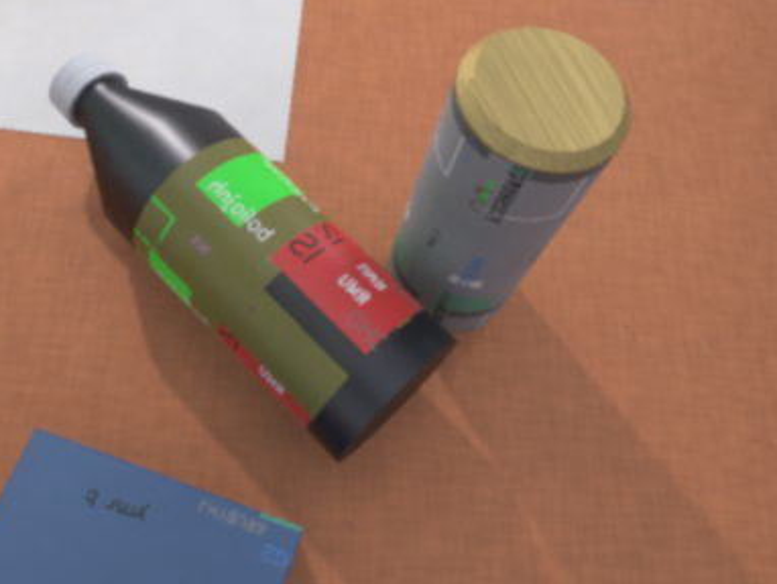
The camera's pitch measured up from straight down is 26°.
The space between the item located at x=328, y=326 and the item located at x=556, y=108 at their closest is 0.8 cm.
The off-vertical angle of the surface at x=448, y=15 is 90°.
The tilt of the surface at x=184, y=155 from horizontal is 4°.
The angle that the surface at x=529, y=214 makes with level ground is 90°.
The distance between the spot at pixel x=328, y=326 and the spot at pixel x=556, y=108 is 10.1 cm.
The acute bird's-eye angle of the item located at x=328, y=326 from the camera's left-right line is 44°.
